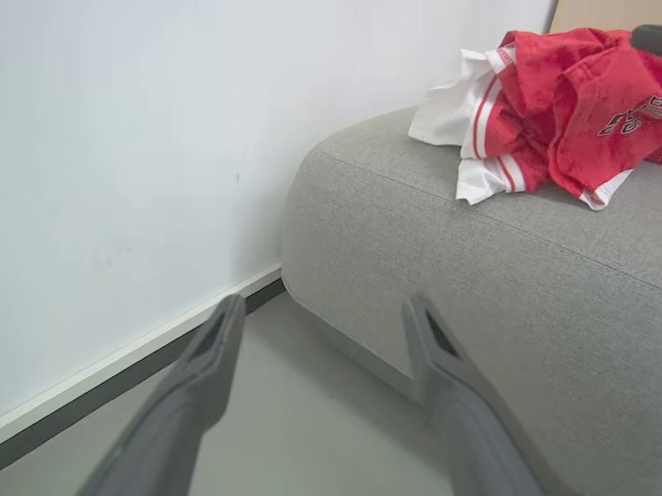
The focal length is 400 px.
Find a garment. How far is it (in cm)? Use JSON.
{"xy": [567, 106], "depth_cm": 33.7}
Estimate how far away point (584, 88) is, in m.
0.320
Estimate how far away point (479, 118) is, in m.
0.379
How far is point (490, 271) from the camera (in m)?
0.373
